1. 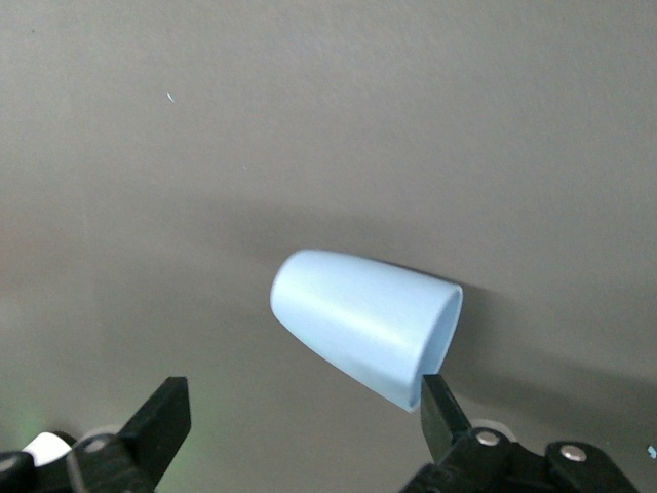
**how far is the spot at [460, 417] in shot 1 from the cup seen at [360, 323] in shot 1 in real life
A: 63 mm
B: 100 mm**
B

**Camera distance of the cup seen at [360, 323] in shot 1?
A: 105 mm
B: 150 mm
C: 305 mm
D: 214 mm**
D

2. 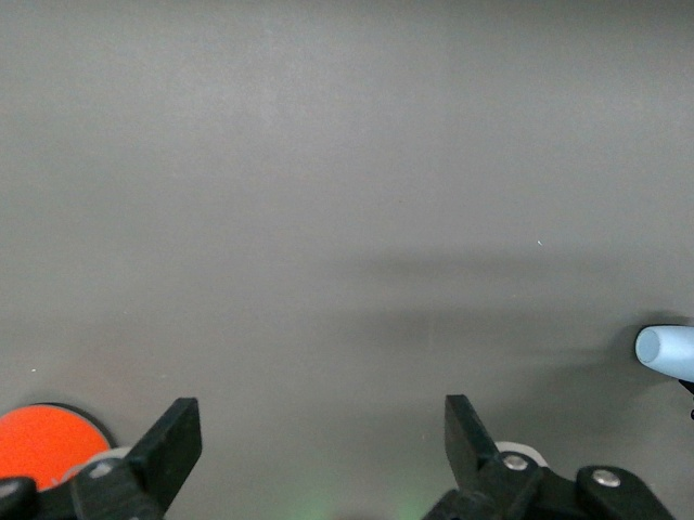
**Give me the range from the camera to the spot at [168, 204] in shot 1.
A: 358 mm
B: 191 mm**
A

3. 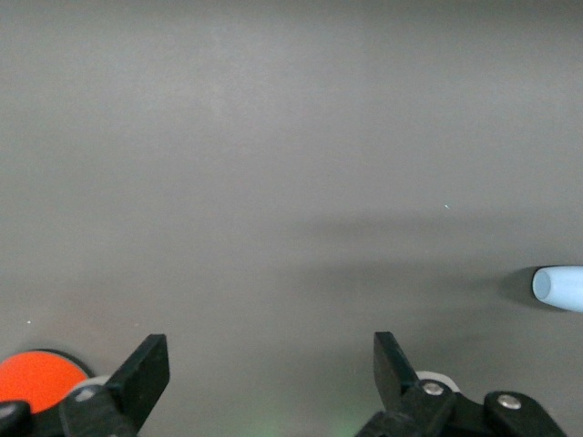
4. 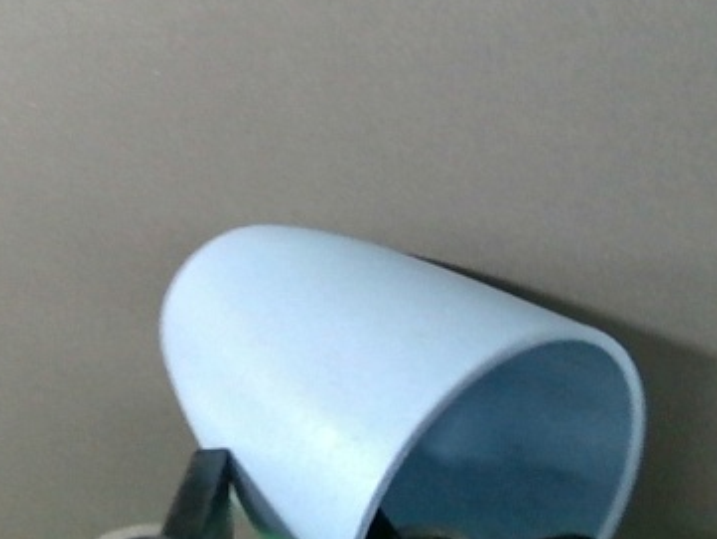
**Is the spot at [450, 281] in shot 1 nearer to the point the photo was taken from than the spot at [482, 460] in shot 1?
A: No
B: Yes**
A

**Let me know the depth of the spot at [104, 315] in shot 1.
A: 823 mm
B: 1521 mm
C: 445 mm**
C

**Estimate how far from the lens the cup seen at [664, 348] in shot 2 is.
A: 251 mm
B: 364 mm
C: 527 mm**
C

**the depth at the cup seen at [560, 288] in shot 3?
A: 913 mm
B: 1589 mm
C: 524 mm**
C

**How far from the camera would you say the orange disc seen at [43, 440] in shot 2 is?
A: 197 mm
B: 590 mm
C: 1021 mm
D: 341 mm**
B

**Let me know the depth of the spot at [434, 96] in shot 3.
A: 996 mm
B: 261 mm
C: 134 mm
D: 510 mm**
D

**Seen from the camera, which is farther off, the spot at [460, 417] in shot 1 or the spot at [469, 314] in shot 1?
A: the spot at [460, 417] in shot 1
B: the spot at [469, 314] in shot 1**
B

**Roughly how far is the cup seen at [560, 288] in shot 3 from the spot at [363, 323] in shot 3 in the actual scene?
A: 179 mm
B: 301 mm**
B

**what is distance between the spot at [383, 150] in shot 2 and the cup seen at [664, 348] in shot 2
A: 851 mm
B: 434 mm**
B

